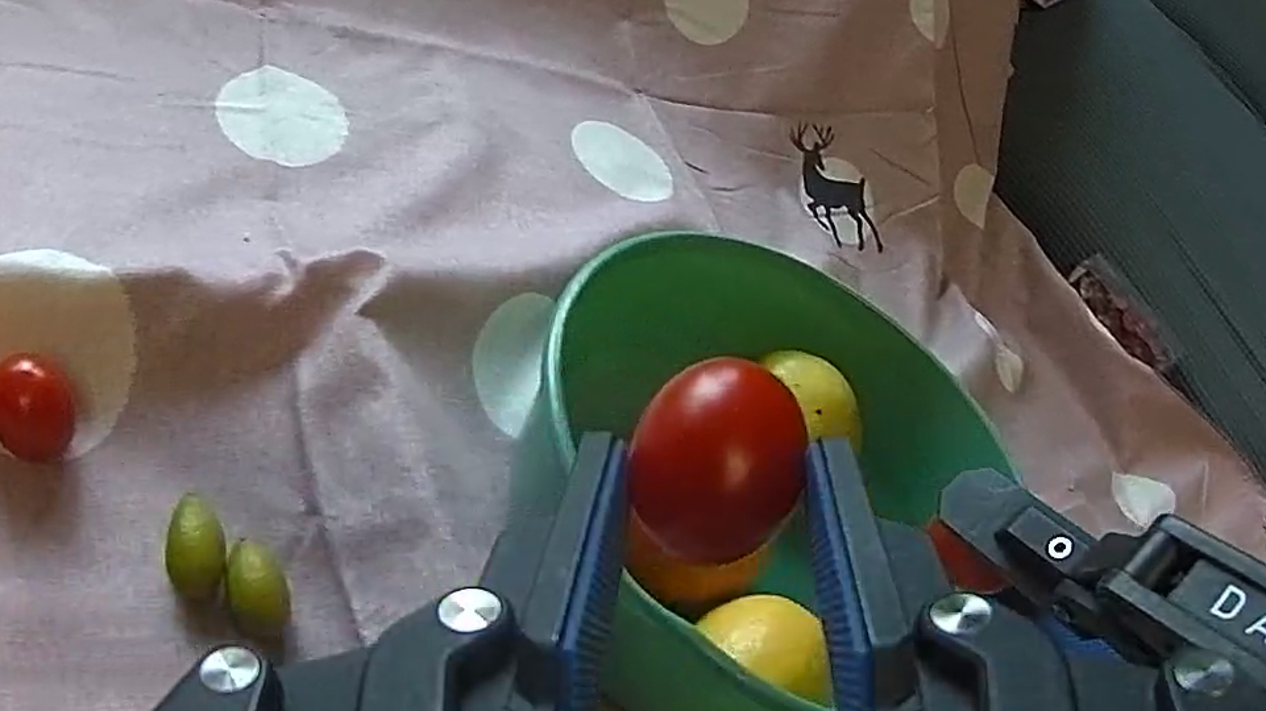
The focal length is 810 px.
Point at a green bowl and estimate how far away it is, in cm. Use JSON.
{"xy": [663, 302], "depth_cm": 30.0}
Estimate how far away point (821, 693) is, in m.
0.207
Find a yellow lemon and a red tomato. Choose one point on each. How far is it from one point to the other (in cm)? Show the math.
Yellow lemon: at (825, 396), depth: about 30.5 cm
Red tomato: at (722, 432), depth: about 12.0 cm
Offset in the image plane: about 4.7 cm
Depth offset = 30.5 - 12.0 = 18.5 cm
Straight-line distance = sqrt(offset in the image plane^2 + depth offset^2) = sqrt(4.7^2 + 18.5^2) = 19.1 cm
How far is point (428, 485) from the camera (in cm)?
20.8
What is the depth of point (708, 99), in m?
0.546
